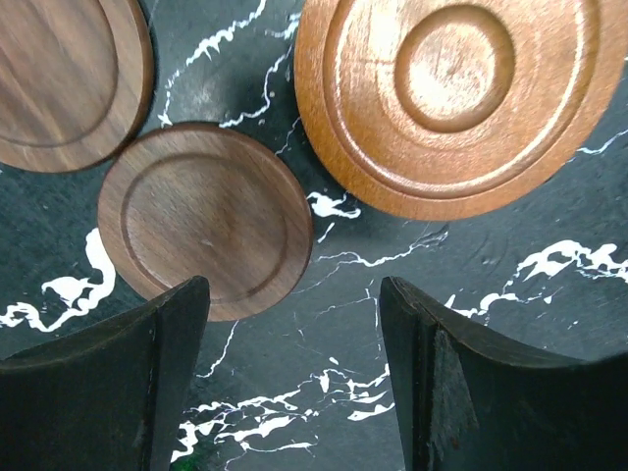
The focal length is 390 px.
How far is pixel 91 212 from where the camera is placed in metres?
0.164

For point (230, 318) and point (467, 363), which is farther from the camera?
point (230, 318)

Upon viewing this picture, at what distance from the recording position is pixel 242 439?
0.753ft

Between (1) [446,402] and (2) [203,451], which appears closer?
(1) [446,402]

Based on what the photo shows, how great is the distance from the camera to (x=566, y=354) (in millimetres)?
199

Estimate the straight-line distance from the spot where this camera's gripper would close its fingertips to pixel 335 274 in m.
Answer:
0.033

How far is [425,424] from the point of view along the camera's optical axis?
0.308ft

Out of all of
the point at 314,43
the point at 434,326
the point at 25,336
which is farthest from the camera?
the point at 25,336

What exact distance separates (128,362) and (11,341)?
0.549 feet

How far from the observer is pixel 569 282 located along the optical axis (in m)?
0.179

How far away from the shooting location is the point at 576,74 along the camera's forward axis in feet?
0.421

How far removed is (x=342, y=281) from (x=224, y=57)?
0.105 metres

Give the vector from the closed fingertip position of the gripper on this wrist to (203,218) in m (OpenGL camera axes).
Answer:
(-0.037, 0.025, -0.009)

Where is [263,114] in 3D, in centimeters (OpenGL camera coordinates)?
(-1.9, 4.7, -14.6)

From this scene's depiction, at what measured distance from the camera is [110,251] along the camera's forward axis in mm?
166

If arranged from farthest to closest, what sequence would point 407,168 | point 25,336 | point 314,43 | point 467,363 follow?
1. point 25,336
2. point 407,168
3. point 314,43
4. point 467,363

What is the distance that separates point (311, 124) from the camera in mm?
136

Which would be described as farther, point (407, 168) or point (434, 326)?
point (407, 168)

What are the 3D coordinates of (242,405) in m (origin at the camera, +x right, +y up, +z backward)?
(-0.041, -0.094, -0.217)

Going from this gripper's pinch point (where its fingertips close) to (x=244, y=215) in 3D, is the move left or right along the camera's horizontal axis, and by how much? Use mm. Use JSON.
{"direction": "left", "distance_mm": 20}

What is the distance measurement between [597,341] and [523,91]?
0.141m

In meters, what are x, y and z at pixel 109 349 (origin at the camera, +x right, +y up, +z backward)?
(-0.040, -0.022, -0.075)

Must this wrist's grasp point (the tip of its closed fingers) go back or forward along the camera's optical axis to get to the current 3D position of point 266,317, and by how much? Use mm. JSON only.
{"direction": "forward", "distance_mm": 39}

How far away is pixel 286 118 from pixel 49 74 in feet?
0.275

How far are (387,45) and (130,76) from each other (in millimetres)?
88

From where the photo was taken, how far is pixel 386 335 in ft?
0.457

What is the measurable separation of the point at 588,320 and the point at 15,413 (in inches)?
8.80
